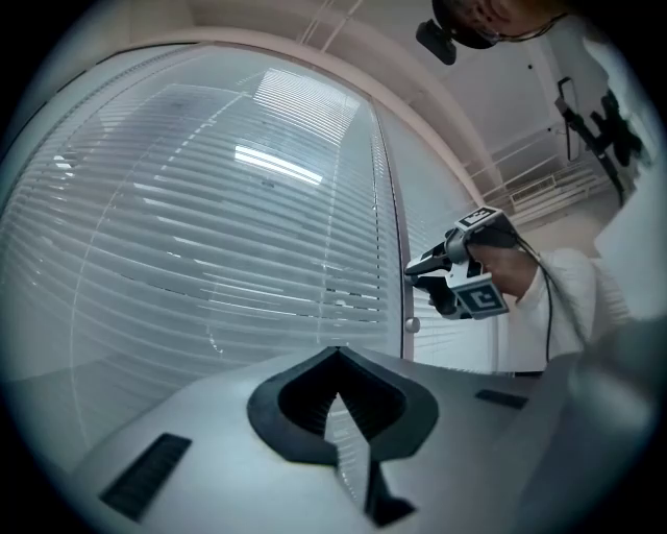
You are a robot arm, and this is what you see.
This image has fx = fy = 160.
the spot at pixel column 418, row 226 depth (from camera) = 0.432 m
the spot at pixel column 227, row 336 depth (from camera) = 0.166 m
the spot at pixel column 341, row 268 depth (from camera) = 0.272 m
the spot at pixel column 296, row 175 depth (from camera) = 0.278 m
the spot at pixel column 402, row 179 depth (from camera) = 0.474 m
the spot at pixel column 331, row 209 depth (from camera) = 0.296 m
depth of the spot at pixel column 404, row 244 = 0.340 m
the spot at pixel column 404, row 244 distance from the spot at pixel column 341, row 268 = 0.172 m
